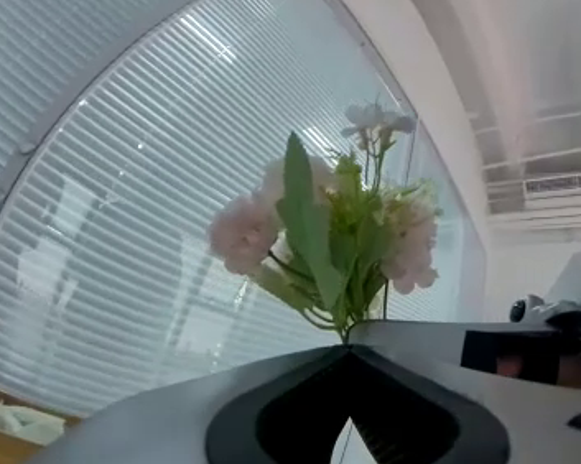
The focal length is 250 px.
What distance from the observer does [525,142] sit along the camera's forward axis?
5.882ft

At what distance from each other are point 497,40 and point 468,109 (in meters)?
0.777

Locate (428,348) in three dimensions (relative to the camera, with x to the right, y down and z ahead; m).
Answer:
(0.065, 0.058, 0.102)

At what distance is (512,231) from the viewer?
235.5 centimetres

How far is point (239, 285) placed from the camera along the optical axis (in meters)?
0.586

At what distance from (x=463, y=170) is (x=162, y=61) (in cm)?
215.9

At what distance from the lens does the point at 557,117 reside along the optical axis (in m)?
1.383

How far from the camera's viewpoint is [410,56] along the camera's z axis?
48.13 inches

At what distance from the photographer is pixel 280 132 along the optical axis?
0.677 m

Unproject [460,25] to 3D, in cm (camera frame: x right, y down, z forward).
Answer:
(125.6, -168.8, 132.2)

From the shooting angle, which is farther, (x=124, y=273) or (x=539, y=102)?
(x=539, y=102)

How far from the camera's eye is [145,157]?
0.470 meters

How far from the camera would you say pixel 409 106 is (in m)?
1.181

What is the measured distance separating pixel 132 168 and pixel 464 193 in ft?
7.127

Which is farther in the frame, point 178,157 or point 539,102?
point 539,102

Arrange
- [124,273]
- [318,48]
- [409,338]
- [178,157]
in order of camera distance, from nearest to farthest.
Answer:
[409,338]
[124,273]
[178,157]
[318,48]

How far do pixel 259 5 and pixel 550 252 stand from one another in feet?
11.679

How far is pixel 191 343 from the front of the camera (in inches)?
19.95

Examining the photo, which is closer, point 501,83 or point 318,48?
point 318,48

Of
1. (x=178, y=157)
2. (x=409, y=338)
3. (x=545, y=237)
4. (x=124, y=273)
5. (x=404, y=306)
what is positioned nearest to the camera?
(x=409, y=338)

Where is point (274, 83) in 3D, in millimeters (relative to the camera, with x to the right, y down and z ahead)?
(-62, -428, 665)

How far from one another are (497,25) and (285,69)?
6.343ft

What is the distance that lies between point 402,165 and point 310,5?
31.83 inches
